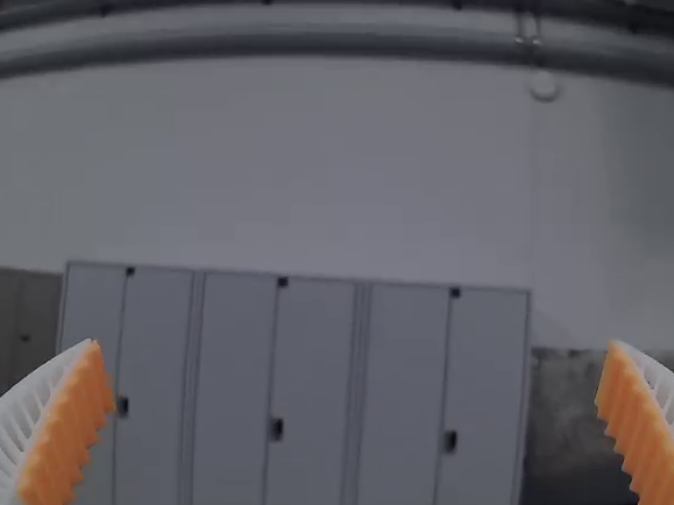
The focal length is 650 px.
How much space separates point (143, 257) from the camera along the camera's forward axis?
4.15 meters

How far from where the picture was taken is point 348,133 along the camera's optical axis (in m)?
4.23

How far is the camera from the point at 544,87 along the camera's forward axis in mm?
4184

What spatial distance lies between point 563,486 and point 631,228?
72.42 inches

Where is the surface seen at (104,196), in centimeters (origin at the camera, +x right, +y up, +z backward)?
(-165.4, 39.9, -425.5)

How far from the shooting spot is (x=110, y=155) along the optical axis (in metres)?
4.31

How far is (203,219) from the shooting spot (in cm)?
418.0

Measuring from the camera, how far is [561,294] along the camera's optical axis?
4007mm

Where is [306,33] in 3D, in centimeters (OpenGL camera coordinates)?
(-22.3, 154.4, -429.1)

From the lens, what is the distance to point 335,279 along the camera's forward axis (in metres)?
3.74

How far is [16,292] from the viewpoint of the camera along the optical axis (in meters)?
3.99

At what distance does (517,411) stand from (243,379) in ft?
5.27

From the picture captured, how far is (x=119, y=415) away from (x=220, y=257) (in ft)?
4.08

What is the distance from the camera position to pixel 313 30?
168.65 inches

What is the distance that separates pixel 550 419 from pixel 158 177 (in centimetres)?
311.3

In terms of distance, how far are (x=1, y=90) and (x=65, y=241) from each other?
1630 millimetres

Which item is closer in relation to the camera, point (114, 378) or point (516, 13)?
point (114, 378)

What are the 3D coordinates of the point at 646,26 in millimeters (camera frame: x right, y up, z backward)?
(2346, 1741, -4094)

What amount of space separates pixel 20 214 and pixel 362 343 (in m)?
2.73

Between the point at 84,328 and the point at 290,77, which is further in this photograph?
the point at 290,77
